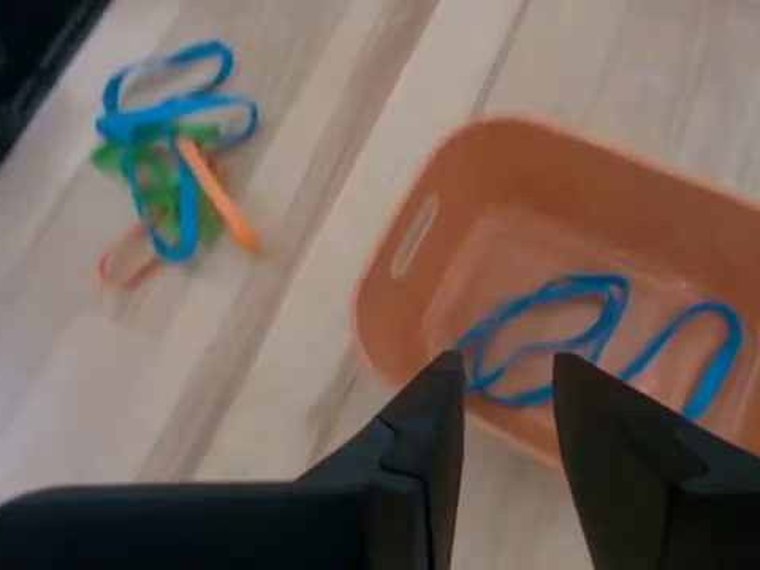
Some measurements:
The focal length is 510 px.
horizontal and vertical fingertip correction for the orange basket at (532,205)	Right 0.02m and up 0.01m
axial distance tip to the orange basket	0.12m
